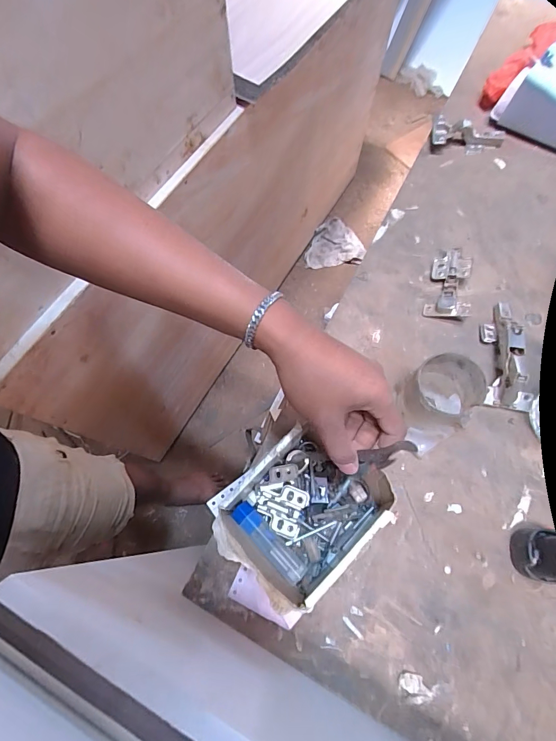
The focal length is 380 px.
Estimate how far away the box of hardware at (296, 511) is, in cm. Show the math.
Edges: (375, 468), (267, 584)
True size ≈ 16.5 cm
Size in the image = sqrt((375 - 267)^2 + (584 - 468)^2) = 158 px
Depth = focal length * true size / size in the image = 380 * 16.5 / 158 = 39.7 cm
